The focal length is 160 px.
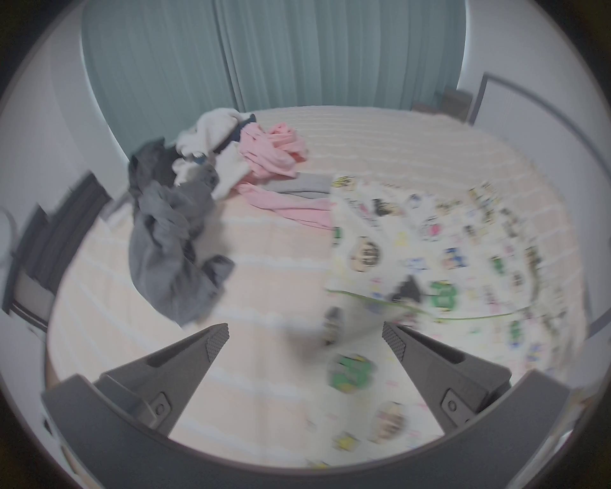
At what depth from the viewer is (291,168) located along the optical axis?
0.31 meters

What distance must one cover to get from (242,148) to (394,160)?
1.223 feet

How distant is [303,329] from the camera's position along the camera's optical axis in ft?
0.57

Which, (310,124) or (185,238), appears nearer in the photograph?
(185,238)

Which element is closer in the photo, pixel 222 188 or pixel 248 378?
pixel 248 378

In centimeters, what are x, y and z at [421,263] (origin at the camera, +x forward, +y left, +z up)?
(19.6, -16.0, -2.7)

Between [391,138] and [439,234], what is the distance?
0.42 m

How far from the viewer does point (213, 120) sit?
0.30m

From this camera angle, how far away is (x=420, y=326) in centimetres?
15.8

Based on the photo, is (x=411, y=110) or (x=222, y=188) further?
(x=411, y=110)

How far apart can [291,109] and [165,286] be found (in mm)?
1042

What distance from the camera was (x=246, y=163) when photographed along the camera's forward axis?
28.5cm

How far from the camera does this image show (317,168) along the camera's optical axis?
36.0cm

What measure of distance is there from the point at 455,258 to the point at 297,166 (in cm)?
37.0

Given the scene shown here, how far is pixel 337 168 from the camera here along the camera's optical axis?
0.35 meters

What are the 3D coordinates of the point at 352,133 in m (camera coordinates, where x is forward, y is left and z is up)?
(0.489, -0.167, 0.380)

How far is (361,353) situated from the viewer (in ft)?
0.50

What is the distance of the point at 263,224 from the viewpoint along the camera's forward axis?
26.9 cm

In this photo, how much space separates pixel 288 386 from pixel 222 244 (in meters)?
0.22

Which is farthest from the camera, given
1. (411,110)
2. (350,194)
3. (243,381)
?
(411,110)

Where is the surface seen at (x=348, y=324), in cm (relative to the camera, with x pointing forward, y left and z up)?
(17.2, -5.0, -9.1)

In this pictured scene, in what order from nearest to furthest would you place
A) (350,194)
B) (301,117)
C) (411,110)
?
(350,194) < (301,117) < (411,110)

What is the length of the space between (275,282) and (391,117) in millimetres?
934
